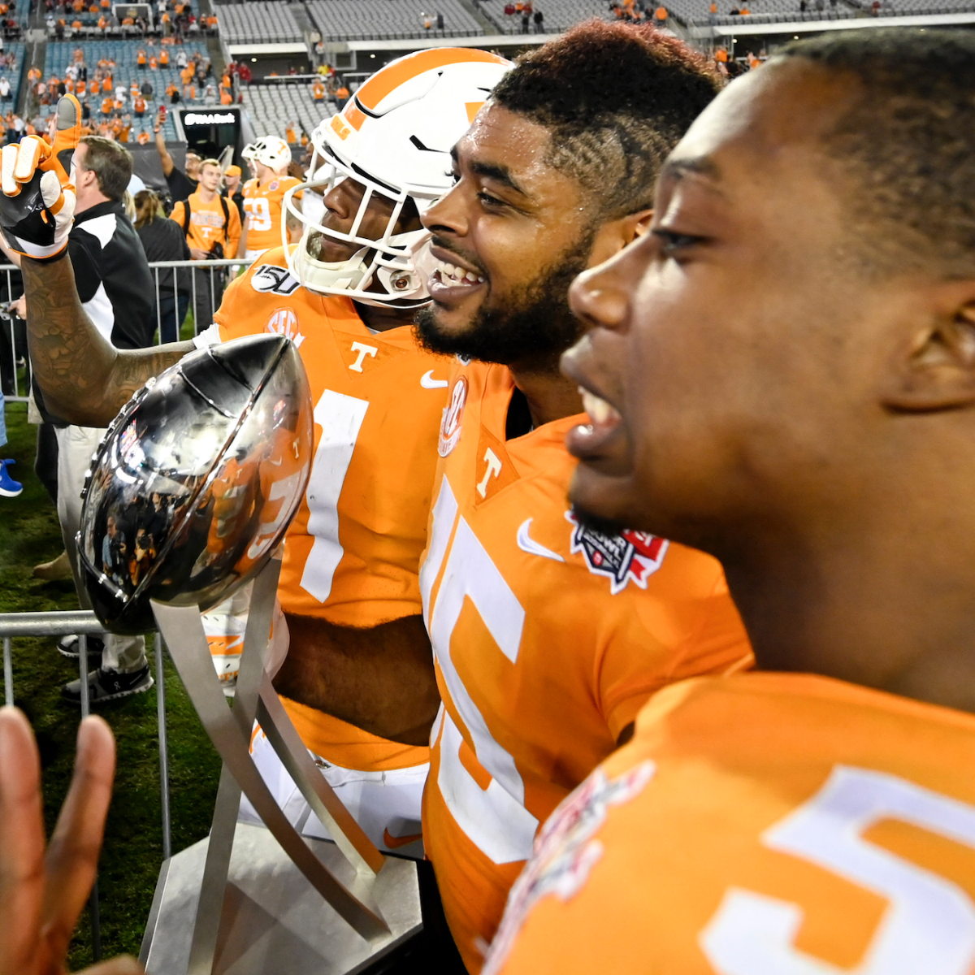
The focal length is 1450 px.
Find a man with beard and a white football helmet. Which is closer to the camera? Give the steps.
Man with beard: pixel (507, 465), depth ≈ 117.5 cm
White football helmet: pixel (390, 166), depth ≈ 151.5 cm
Compare the depths: 117.5 < 151.5
Closer to the camera: man with beard
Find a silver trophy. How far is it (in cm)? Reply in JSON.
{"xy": [180, 565], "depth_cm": 104.9}
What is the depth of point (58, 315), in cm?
161.9
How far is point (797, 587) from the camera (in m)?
0.783
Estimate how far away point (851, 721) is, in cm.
71.1
